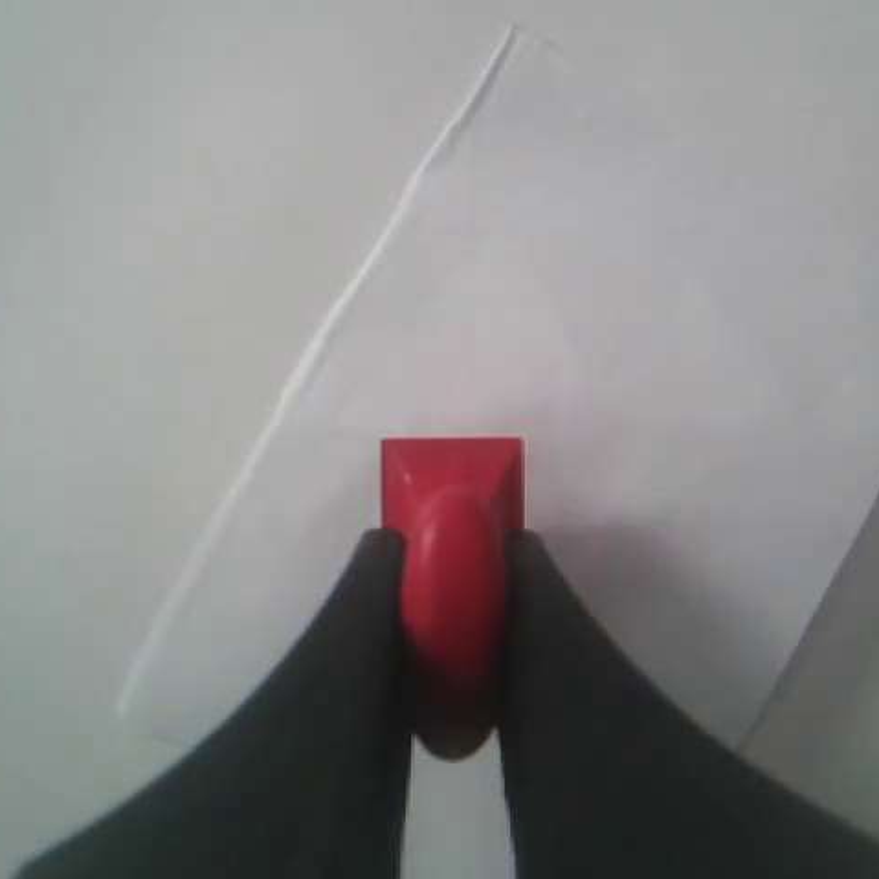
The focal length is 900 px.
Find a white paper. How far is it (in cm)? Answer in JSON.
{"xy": [582, 285], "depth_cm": 15.7}
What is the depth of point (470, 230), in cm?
15.9
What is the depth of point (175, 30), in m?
0.16
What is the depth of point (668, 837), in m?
0.06
